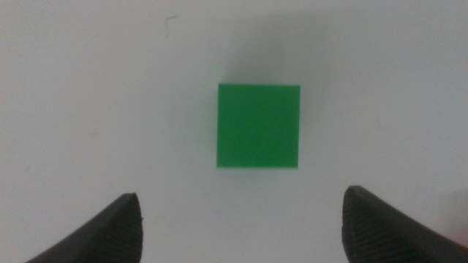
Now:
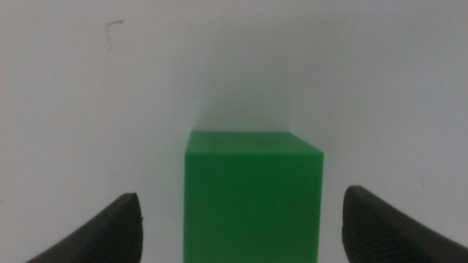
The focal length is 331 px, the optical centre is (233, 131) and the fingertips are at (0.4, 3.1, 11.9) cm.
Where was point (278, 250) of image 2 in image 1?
[270, 153]
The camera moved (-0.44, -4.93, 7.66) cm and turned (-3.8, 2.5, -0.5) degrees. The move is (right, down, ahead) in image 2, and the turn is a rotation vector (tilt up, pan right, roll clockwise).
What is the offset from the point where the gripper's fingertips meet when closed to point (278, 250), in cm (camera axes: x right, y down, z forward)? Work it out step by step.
Match in image 1: (270, 153)
Lens distortion: small
Corrected for the turn = (270, 153) rotated by (3.8, -2.5, 0.5) degrees = (255, 131)
Shift in y = 131 − 250 = -119 px
Pixels from centre = 131 − 131 = 0 px
Depth = (focal length × move down − pixels from centre × move ahead) ÷ shift = (331 × (-4.93) − 0 × 7.66) ÷ (-119) = (-1631.83 − 0) ÷ (-119) = -1631.83 ÷ (-119) = 13.7 cm
Right of the camera = (x − centre x) × depth ÷ focal length = (278 − 233) × 13.7 ÷ 331 = 1.9 cm
Down from the camera = (y − centre y) × depth ÷ focal length = (250 − 131) × 13.7 ÷ 331 = 4.9 cm
From the fingertips = (right, down, depth) − fingertips = (1.9, 4.9, 13.7) − (0.4, 3.1, 11.9) = (1.5, 1.8, 1.8) cm
Between the fingers? no
